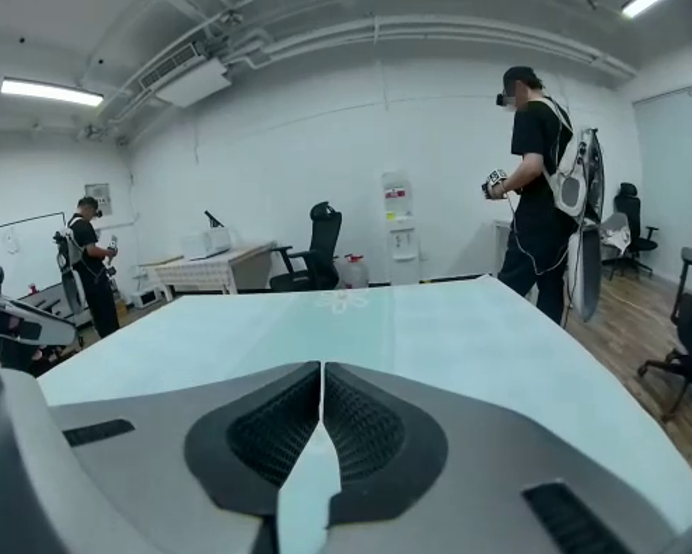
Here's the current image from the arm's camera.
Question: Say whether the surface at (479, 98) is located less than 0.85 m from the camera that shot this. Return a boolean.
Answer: false

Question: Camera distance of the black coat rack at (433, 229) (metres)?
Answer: I can't see the black coat rack here.

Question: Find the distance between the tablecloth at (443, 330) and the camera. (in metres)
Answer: about 0.39 m

